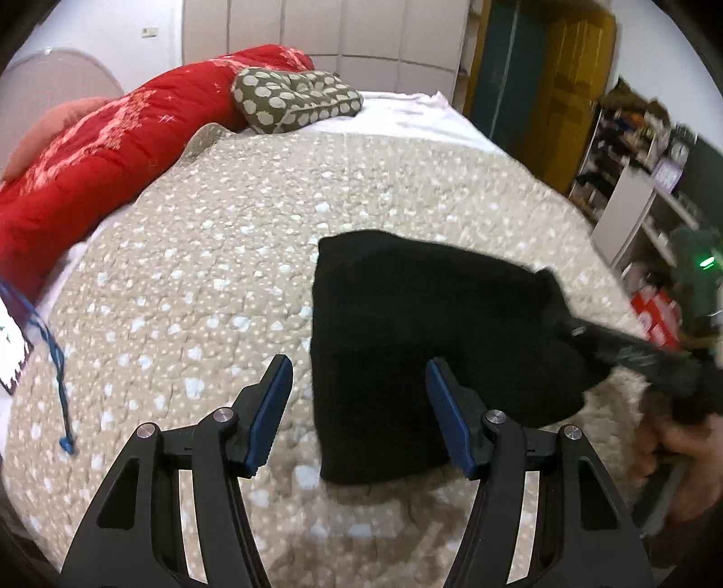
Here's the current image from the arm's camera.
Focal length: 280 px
Estimate the camera's range to the beige dotted quilt at (203, 271). Give it in meters. Format: JSON
Answer: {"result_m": 0.238}
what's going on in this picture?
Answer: a gripper is reaching over a bed where a piece of dark fabric is lying, with another hand-held gripper coming in from the right.
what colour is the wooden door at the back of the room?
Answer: it's a yellowish brown.
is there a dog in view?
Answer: no, there isn't
distance camera the spot at pixel (436, 514)
Give it in meters. Format: JSON
Answer: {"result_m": 0.123}
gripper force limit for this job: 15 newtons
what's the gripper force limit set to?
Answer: it's set to 15 newtons.
